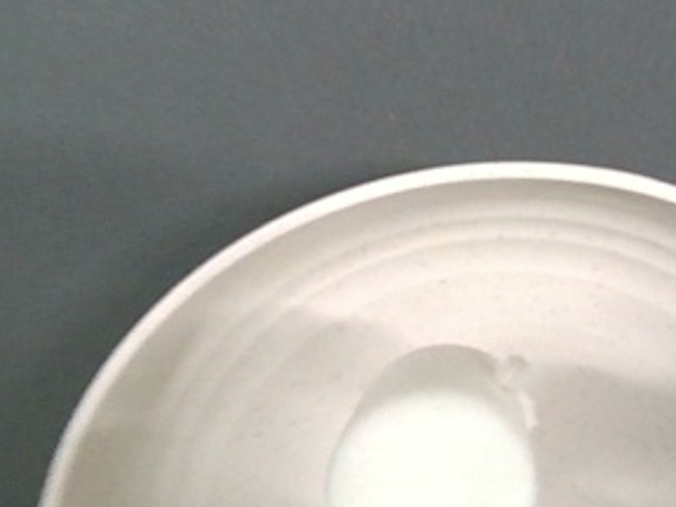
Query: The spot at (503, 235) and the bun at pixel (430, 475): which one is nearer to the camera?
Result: The bun at pixel (430, 475).
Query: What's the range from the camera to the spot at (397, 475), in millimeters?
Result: 132 mm.
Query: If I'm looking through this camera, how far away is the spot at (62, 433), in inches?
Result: 9.0 in.
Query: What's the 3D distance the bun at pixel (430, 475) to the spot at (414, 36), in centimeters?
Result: 10.2 cm.
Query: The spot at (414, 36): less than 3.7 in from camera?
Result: No.
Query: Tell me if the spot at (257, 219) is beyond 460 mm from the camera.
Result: No.
